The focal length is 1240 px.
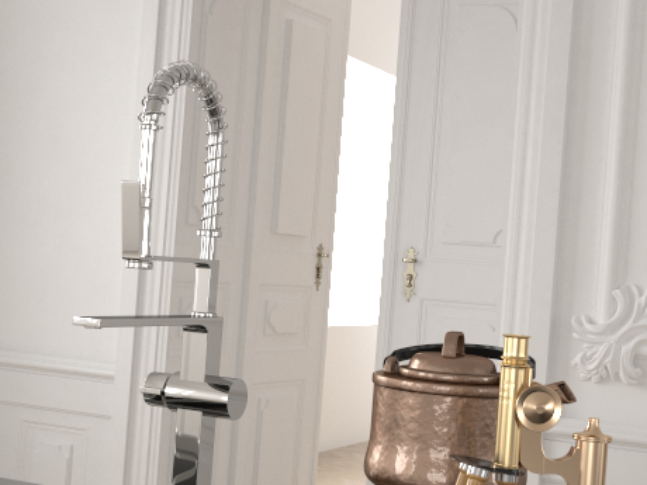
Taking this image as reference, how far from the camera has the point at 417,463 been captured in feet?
4.12

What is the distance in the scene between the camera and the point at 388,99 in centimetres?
931

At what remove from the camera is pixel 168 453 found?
4.53 m

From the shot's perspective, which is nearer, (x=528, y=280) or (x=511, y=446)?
(x=511, y=446)

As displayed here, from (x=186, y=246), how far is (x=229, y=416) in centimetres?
302

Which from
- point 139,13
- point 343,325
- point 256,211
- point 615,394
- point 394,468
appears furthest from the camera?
point 343,325

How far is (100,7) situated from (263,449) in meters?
1.87

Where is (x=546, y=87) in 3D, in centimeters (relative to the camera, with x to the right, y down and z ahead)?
(68, -47, 380)

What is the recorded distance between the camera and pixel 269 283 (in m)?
5.06

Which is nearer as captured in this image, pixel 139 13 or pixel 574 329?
pixel 574 329

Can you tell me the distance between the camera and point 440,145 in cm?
460

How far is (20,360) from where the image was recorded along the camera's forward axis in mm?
4615

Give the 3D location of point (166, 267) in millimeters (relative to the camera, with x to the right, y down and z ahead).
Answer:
(-555, 90, 4405)

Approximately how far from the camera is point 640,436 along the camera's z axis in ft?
11.9

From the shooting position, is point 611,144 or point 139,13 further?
point 139,13

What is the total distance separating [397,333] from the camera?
4.63 metres

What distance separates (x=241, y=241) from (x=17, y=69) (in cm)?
107

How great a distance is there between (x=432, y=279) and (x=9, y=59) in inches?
71.4

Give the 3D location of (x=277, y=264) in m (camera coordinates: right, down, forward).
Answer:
(-0.19, 0.09, 5.10)

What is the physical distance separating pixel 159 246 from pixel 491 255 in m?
1.19

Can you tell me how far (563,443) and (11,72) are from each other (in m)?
2.50

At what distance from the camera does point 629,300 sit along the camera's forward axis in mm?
3696

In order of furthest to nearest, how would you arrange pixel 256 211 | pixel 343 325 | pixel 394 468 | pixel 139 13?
pixel 343 325 → pixel 256 211 → pixel 139 13 → pixel 394 468
